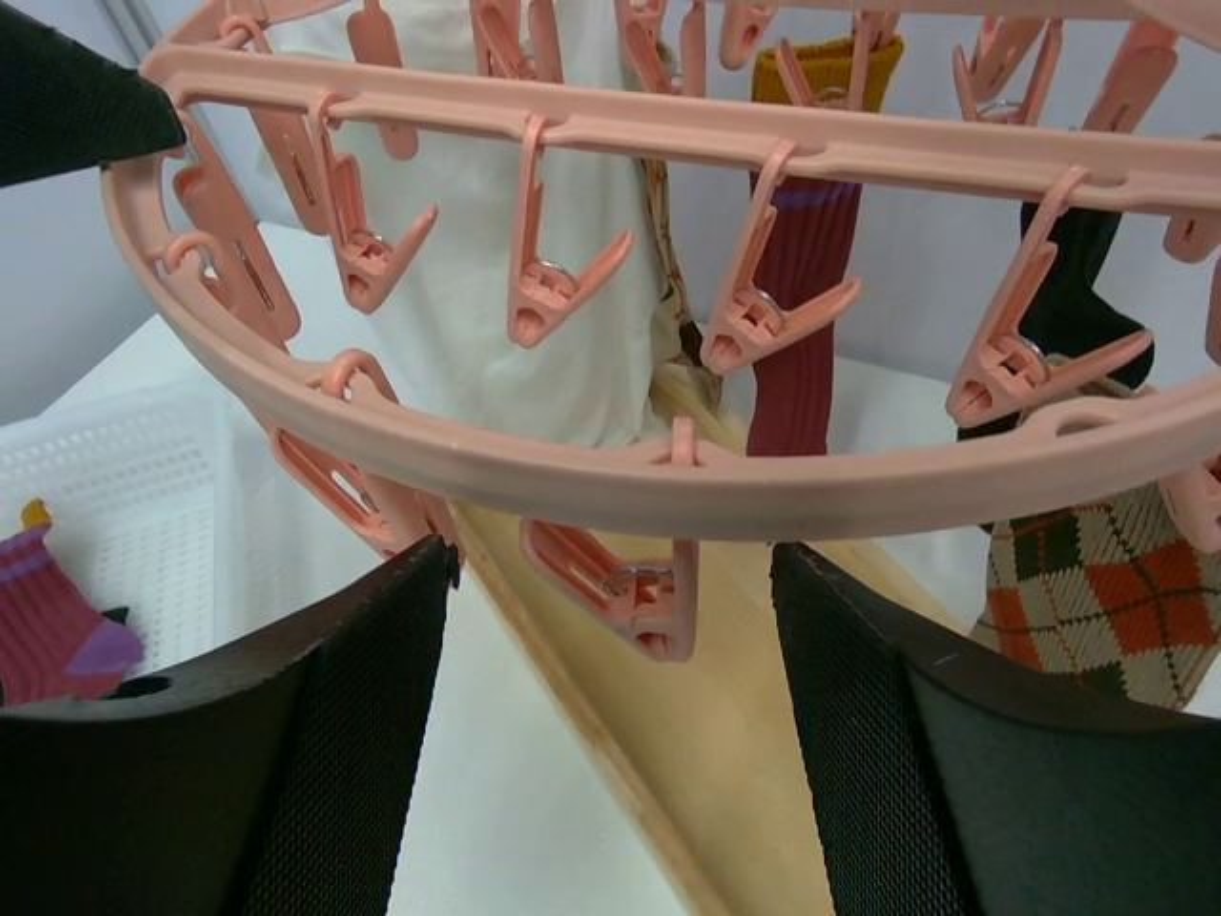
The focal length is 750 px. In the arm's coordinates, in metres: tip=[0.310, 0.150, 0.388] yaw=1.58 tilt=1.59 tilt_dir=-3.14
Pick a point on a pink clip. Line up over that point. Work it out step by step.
Pink clip: pixel (544, 294)
Spot straight below the gripper: (672, 888)
Gap right in the image ≈ -0.020 m
Gap up in the image ≈ 0.088 m
Image right, in the arm's axes = (cos(yaw), sin(yaw)) = (cos(1.58), sin(1.58)) = (-0.009, 1.000)
Image up, in the arm's axes = (-sin(yaw), cos(yaw)) = (-1.000, -0.009)
Move = gap right × image right + gap up × image up = -0.020 × (-0.009, 1.000) + 0.088 × (-1.000, -0.009) = (-0.088, -0.021) m
New position = tip + move = (0.310, 0.150) + (-0.088, -0.021) = (0.222, 0.129) m
Length of the move = √((-0.088)² + (-0.021)²) = 0.090 m
Lined up already (within 0.02 m)? 0.090 ≥ 0.02, so no
